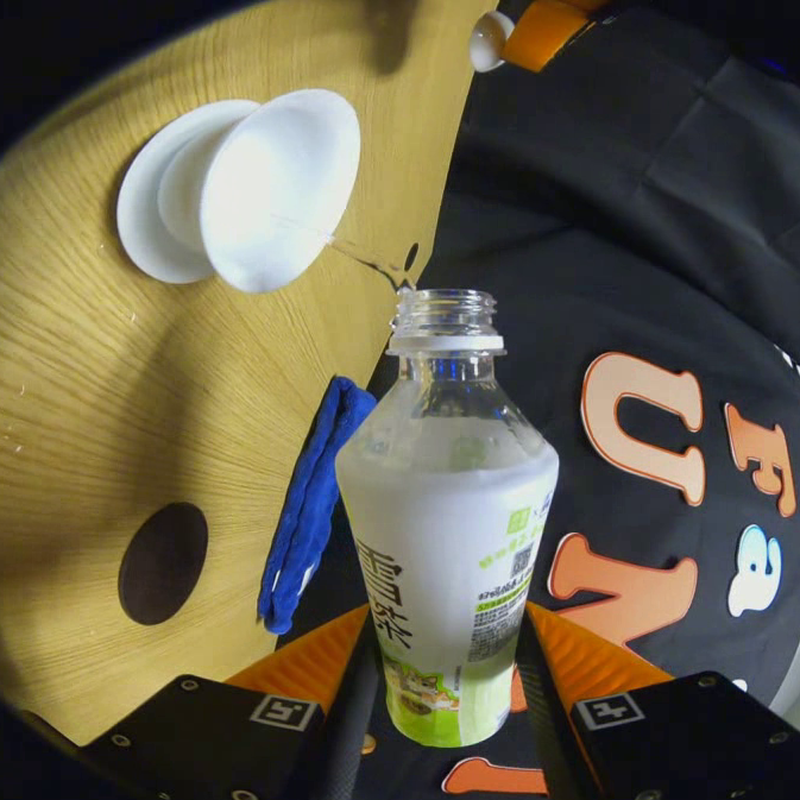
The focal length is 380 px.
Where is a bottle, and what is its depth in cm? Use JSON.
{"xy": [443, 461], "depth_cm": 7.8}
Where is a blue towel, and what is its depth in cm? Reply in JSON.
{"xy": [348, 402], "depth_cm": 46.1}
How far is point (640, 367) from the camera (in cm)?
69.6
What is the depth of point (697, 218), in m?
0.599
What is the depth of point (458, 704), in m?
0.106
